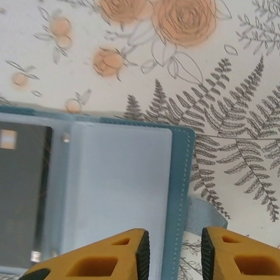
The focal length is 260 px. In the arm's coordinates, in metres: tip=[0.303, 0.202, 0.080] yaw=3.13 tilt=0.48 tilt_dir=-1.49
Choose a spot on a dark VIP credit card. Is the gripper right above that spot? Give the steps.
Dark VIP credit card: pixel (4, 192)
Where the gripper would land: (180, 207)
Error right in the image ≈ -0.106 m
Error up in the image ≈ 0.009 m
Image right, in the arm's axes = (cos(yaw), sin(yaw)) = (cos(3.13), sin(3.13)) = (-1.000, 0.012)
Image up, in the arm's axes = (-sin(yaw), cos(yaw)) = (-0.012, -1.000)
Move = error right × image right + error up × image up = -0.106 × (-1.000, 0.012) + 0.009 × (-0.012, -1.000) = (0.106, -0.010) m
Goal = tip + move = (0.303, 0.202) + (0.106, -0.010) = (0.409, 0.192) m
Distance to move = √(0.106² + (-0.010)²) = 0.106 m
Lined up (within 0.02 m)? 0.106 ≥ 0.02, so no
